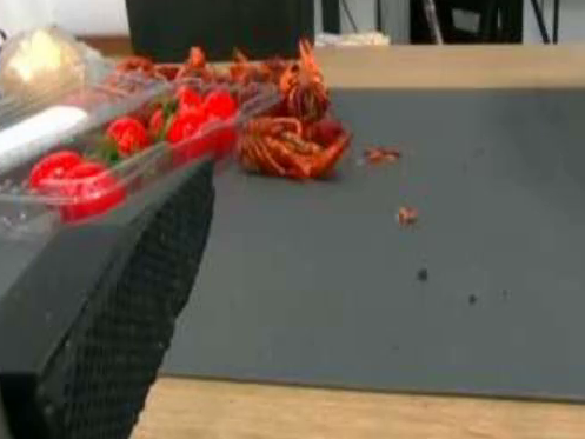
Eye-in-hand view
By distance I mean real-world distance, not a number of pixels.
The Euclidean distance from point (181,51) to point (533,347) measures 25.7 inches.
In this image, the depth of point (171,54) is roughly 31.1 inches.
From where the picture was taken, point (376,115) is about 19.6 inches away.
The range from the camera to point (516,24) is 80.2 inches.
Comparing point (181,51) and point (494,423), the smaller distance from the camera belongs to point (494,423).
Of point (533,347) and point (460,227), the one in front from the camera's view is point (533,347).
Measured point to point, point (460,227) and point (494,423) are 5.0 inches apart.
